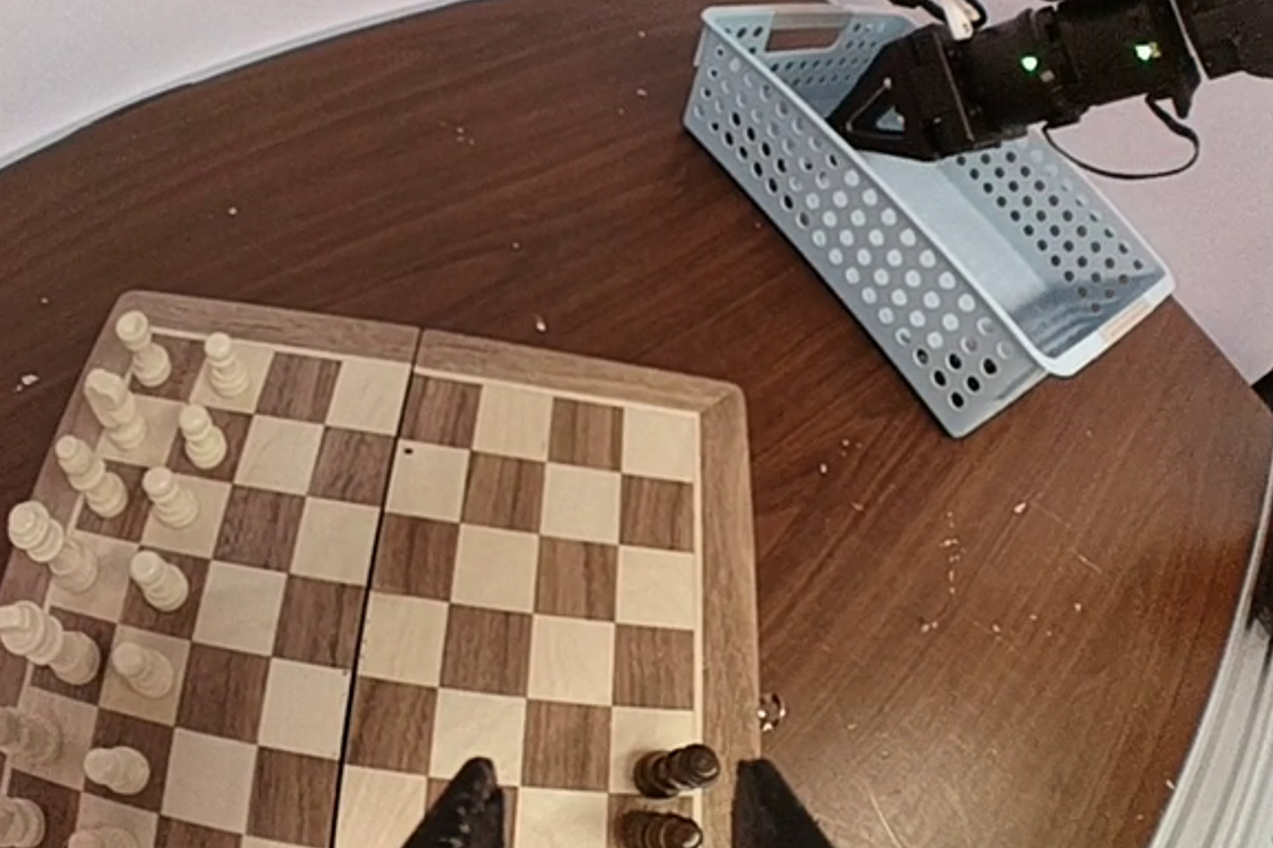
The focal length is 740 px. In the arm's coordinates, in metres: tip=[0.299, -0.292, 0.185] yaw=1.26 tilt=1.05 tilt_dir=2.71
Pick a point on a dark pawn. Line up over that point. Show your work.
Dark pawn: pixel (677, 771)
Going straight down, the gripper lands at: (521, 830)
Error right in the picture ≈ 0.041 m
Error up in the picture ≈ 0.017 m
Picture right, in the arm's axes = (cos(yaw), sin(yaw)) = (cos(1.26), sin(1.26)) = (0.306, 0.952)
Picture up, in the arm's axes = (-sin(yaw), cos(yaw)) = (-0.952, 0.306)
Move = error right · picture right + error up · picture up = 0.041 · (0.306, 0.952) + 0.017 · (-0.952, 0.306) = (-0.004, 0.044) m
New position = tip + move = (0.299, -0.292) + (-0.004, 0.044) = (0.295, -0.248) m
Length of the move = √((-0.004)² + 0.044²) = 0.044 m
Lined up before the move (within 0.02 m)? 0.044 ≥ 0.02, so no
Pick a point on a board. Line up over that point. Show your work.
Board: pixel (463, 550)
Going straight down, the gripper lands at: (521, 830)
Error right in the picture ≈ -0.027 m
Error up in the picture ≈ 0.096 m
Picture right, in the arm's axes = (cos(yaw), sin(yaw)) = (cos(1.26), sin(1.26)) = (0.306, 0.952)
Picture up, in the arm's axes = (-sin(yaw), cos(yaw)) = (-0.952, 0.306)
Move = error right · picture right + error up · picture up = -0.027 · (0.306, 0.952) + 0.096 · (-0.952, 0.306) = (-0.100, 0.004) m
New position = tip + move = (0.299, -0.292) + (-0.100, 0.004) = (0.199, -0.288) m
Length of the move = √((-0.100)² + 0.004²) = 0.100 m
Lined up before the move (within 0.02 m)? 0.100 ≥ 0.02, so no
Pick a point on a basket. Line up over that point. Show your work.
Basket: pixel (993, 308)
Going straight down, the gripper lands at: (521, 830)
Error right in the picture ≈ 0.194 m
Error up in the picture ≈ 0.208 m
Picture right, in the arm's axes = (cos(yaw), sin(yaw)) = (cos(1.26), sin(1.26)) = (0.306, 0.952)
Picture up, in the arm's axes = (-sin(yaw), cos(yaw)) = (-0.952, 0.306)
Move = error right · picture right + error up · picture up = 0.194 · (0.306, 0.952) + 0.208 · (-0.952, 0.306) = (-0.139, 0.248) m
New position = tip + move = (0.299, -0.292) + (-0.139, 0.248) = (0.160, -0.044) m
Length of the move = √((-0.139)² + 0.248²) = 0.284 m
Lined up before the move (within 0.02 m)? 0.284 ≥ 0.02, so no
